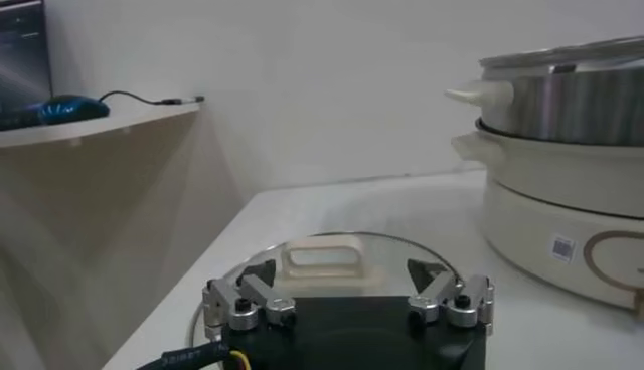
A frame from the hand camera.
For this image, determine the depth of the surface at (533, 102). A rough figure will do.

29 cm

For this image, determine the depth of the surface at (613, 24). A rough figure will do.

57 cm

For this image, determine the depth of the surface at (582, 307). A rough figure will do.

29 cm

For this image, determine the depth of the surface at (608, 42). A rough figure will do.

23 cm

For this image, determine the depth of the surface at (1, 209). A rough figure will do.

83 cm

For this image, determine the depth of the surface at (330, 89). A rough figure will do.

66 cm

